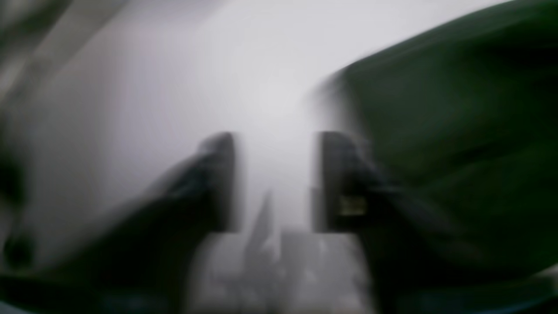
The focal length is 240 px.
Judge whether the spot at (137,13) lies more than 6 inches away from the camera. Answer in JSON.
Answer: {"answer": true}
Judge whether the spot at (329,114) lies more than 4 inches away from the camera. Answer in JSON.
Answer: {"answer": true}
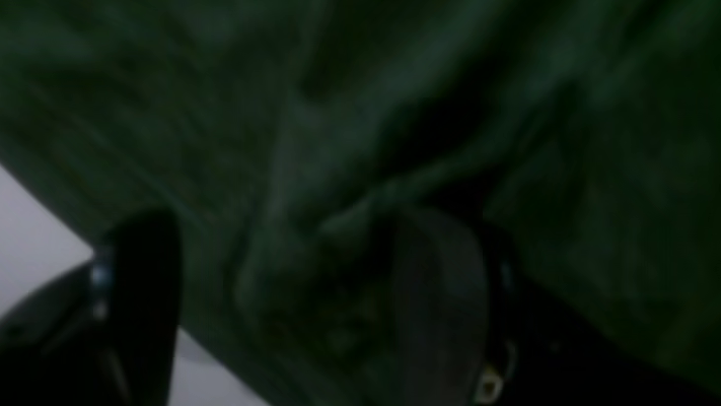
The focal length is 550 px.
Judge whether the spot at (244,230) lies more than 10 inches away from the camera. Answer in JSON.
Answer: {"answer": false}
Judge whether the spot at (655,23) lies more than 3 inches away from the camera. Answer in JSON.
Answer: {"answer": true}
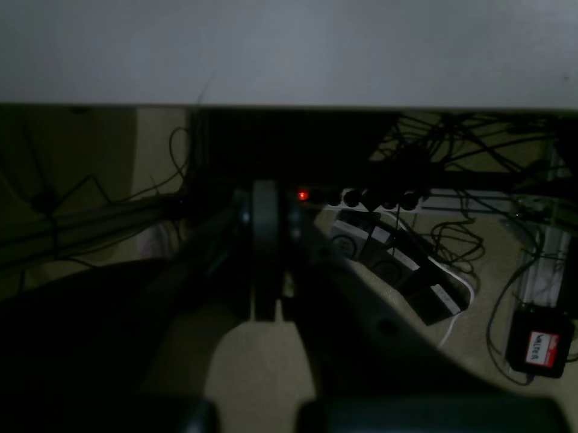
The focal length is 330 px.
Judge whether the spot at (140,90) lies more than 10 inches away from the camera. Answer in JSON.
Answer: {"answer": false}
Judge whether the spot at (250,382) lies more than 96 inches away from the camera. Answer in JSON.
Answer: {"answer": false}
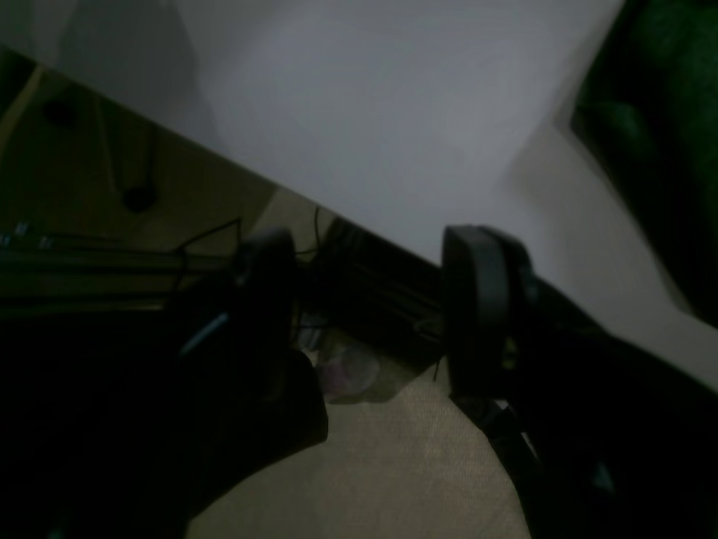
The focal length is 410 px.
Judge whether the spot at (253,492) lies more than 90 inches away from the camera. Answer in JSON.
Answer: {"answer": false}
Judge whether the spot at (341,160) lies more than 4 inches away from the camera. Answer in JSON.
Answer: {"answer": true}
